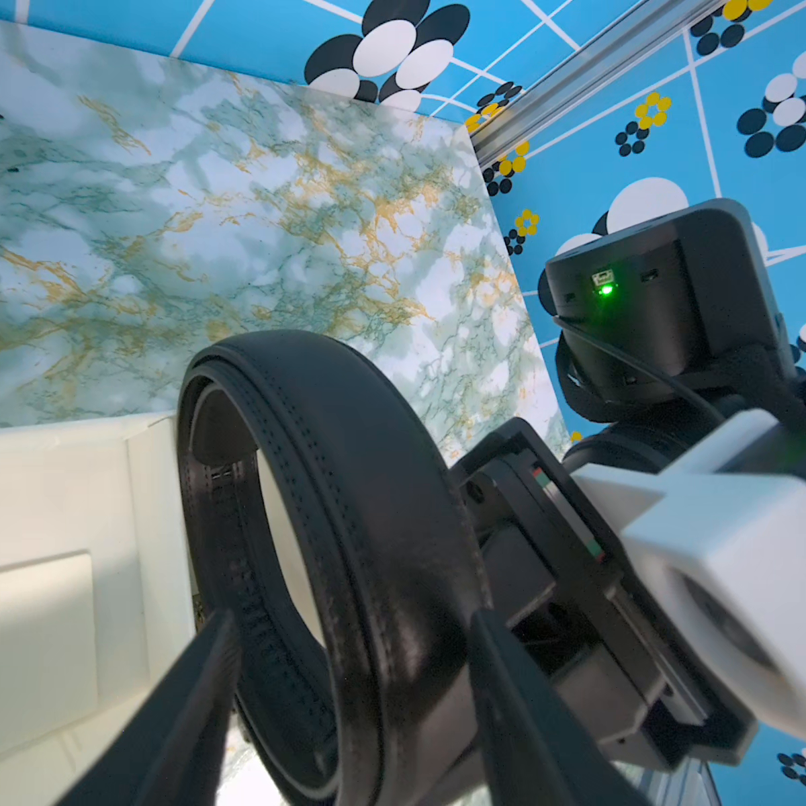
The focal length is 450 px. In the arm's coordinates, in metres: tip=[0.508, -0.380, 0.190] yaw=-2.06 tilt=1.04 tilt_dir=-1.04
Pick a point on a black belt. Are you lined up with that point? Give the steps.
Black belt: pixel (397, 600)
Where the gripper would land, going straight down: (344, 633)
Error right in the image ≈ 0.003 m
Error up in the image ≈ 0.006 m
Image right, in the arm's axes = (cos(yaw), sin(yaw)) = (cos(-2.06), sin(-2.06)) = (-0.470, -0.883)
Image up, in the arm's axes = (-sin(yaw), cos(yaw)) = (0.883, -0.470)
Move = error right · image right + error up · image up = 0.003 · (-0.470, -0.883) + 0.006 · (0.883, -0.470) = (0.004, -0.005) m
Goal = tip + move = (0.508, -0.380) + (0.004, -0.005) = (0.512, -0.385) m
Distance to move = √(0.004² + (-0.005)²) = 0.006 m
Lined up (within 0.02 m)? 0.006 < 0.02, so yes
